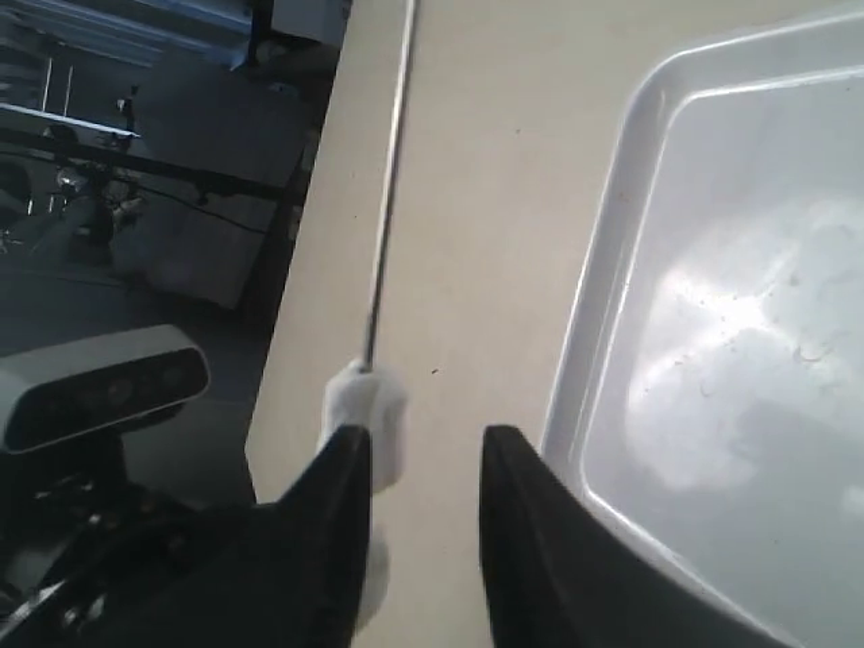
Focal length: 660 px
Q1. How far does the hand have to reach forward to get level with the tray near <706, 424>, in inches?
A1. 3.3 inches

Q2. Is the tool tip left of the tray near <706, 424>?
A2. yes

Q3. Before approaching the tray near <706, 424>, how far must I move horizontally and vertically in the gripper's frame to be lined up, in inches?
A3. 3.6 inches right, 1.7 inches down

